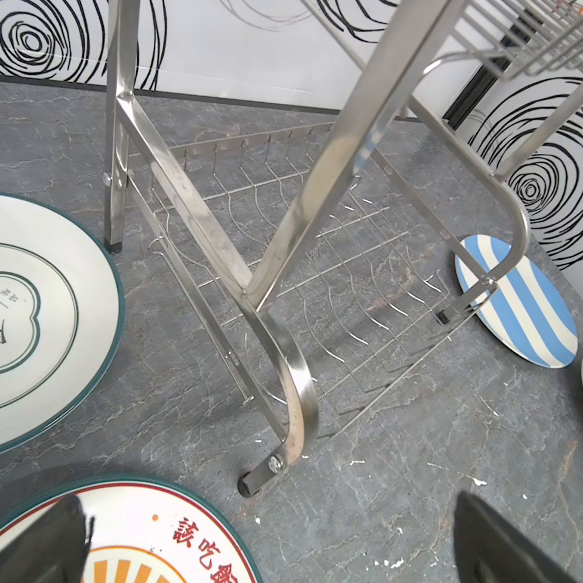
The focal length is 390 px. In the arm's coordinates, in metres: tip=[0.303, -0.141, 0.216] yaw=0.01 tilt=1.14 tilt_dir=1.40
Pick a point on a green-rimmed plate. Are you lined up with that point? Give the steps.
Green-rimmed plate: pixel (172, 578)
Going straight down, the gripper lands at: (152, 569)
Gap right in the picture: about 0.013 m
Gap up in the picture: about -0.004 m
Picture right, in the arm's axes = (cos(yaw), sin(yaw)) = (cos(0.01), sin(0.01)) = (1.000, 0.010)
Picture up, in the arm's axes = (-sin(yaw), cos(yaw)) = (-0.010, 1.000)
Move = gap right * picture right + gap up * picture up = 0.013 * (1.000, 0.010) + (-0.004) * (-0.010, 1.000) = (0.013, -0.004) m
New position = tip + move = (0.303, -0.141) + (0.013, -0.004) = (0.316, -0.145) m
Distance to move = sqrt(0.013^2 + (-0.004)^2) = 0.014 m
Lined up (within 0.02 m)? 0.014 < 0.02, so yes
